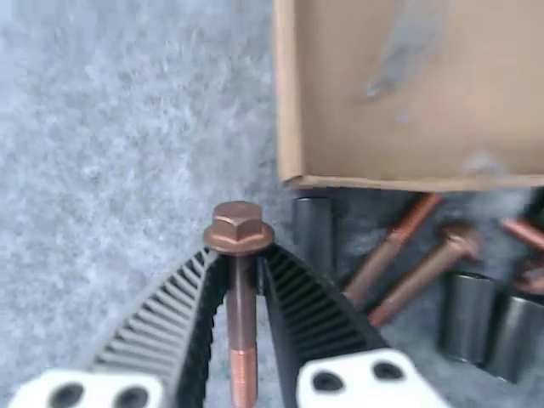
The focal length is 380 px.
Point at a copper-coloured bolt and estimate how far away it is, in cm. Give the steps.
Pixel: (463, 241)
Edges: (385, 296), (477, 231)
Apparent span = √((477 - 385)² + (296 - 231)²) = 113 px
Physical span ≈ 4.5 cm
Depth = focal length · physical span / apparent span = 380 · 4.5 / 113 = 15.1 cm
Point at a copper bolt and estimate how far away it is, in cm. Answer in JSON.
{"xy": [236, 234], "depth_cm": 11.0}
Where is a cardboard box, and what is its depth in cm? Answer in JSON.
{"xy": [409, 93], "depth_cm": 16.0}
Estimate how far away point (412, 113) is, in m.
0.16
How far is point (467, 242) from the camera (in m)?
0.15
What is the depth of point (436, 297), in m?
0.16
